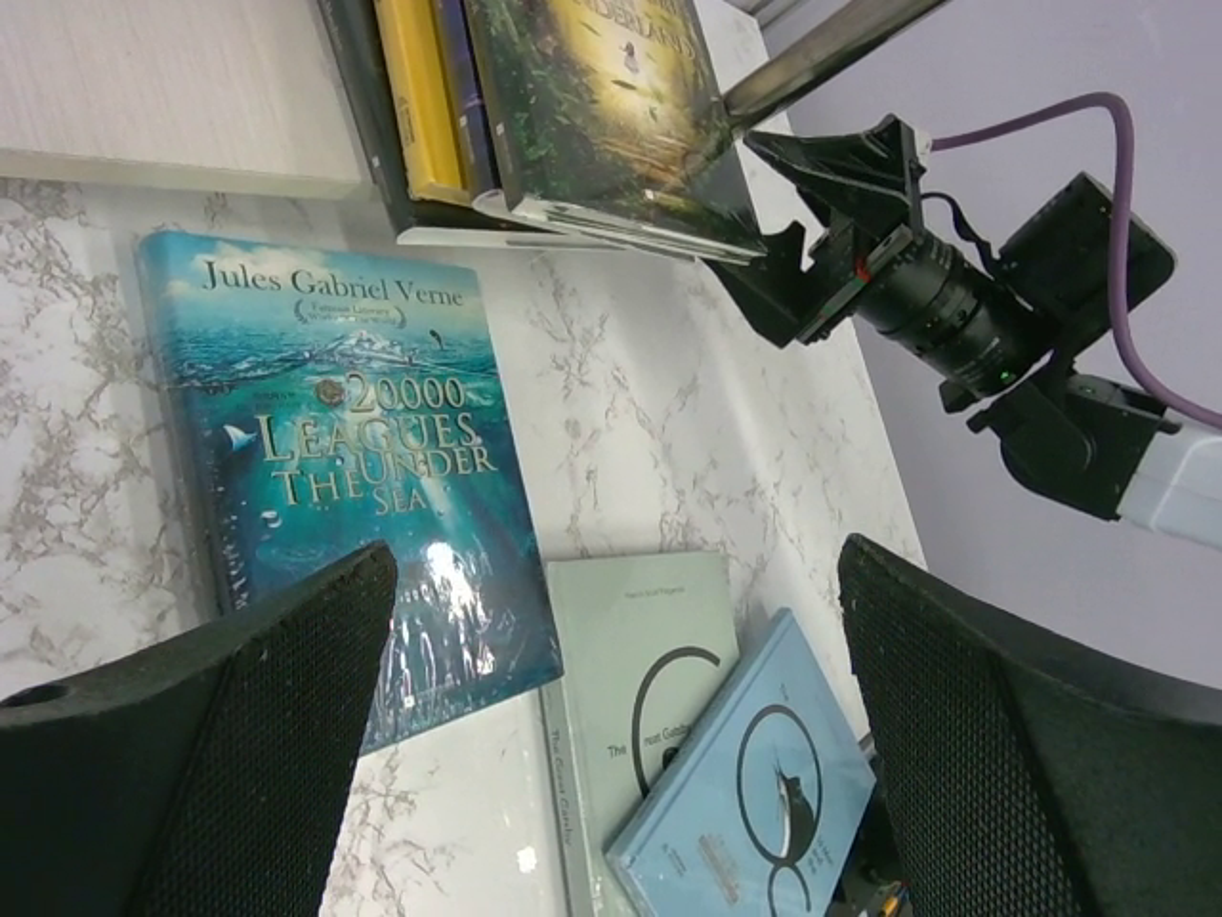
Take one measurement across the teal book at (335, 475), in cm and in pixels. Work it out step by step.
Actual size ~ 15.0 cm
Edges: (189, 508), (510, 437)
Size in the image = sqrt((510 - 189)**2 + (508 - 437)**2) = 329 px
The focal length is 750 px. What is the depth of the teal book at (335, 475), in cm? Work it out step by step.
Depth = focal length * actual size / size in the image = 750 * 15.0 / 329 = 34.2 cm
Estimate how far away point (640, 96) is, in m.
0.34
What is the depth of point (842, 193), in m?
0.34
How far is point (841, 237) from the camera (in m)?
0.38
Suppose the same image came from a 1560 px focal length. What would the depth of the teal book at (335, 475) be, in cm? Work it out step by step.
Depth = focal length * actual size / size in the image = 1560 * 15.0 / 329 = 71.1 cm
